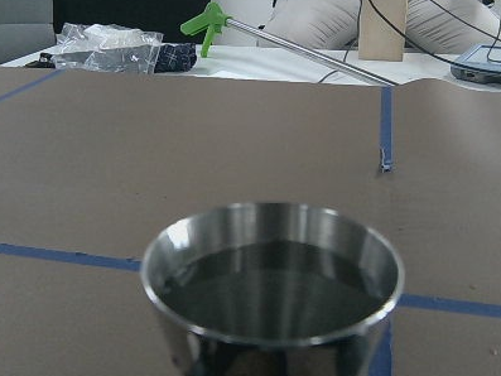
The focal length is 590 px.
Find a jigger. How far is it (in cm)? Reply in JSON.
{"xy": [274, 295], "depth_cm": 12.5}
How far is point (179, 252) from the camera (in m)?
0.12
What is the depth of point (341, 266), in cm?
12.2
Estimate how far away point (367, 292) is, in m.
0.12
